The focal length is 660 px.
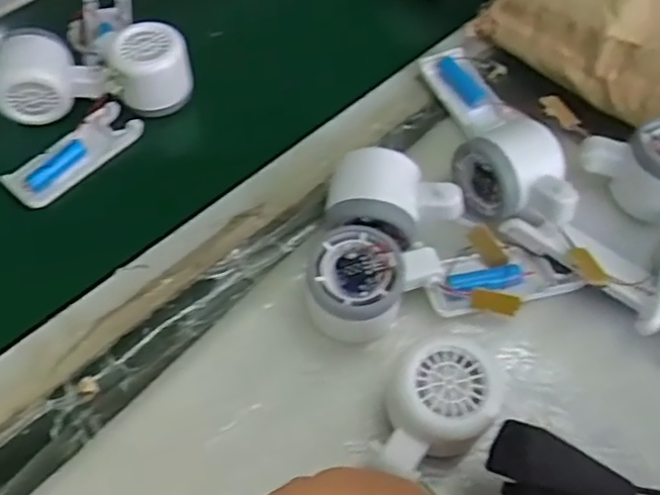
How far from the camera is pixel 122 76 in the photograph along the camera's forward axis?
0.480 metres

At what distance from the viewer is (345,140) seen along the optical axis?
50.4 centimetres

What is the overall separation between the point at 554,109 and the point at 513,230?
4.33 inches

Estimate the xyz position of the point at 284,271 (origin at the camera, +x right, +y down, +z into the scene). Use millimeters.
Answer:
(-30, 16, 437)

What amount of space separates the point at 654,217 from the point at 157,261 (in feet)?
1.114

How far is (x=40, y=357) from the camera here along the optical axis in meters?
0.408

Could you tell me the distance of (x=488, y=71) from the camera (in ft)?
1.792

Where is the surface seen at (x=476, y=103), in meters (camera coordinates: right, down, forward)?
(0.113, -0.112, 0.511)

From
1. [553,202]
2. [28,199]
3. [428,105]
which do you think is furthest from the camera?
[428,105]

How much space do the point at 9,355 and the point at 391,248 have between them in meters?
0.251

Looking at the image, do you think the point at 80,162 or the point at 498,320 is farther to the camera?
the point at 80,162

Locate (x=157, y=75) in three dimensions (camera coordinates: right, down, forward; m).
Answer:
(-0.133, -0.133, 0.494)

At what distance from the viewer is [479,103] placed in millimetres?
511

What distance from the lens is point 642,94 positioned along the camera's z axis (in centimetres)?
48.0

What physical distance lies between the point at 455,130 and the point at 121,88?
25.6cm

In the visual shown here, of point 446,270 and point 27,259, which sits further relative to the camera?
point 27,259

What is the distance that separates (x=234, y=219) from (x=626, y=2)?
33.3 cm

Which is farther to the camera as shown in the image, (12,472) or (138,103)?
(138,103)

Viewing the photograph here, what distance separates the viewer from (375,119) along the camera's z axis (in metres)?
0.515

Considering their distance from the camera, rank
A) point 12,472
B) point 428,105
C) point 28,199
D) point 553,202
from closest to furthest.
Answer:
point 12,472, point 553,202, point 28,199, point 428,105

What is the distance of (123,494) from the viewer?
366mm

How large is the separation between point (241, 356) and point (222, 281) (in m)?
0.055

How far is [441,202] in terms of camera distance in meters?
0.409
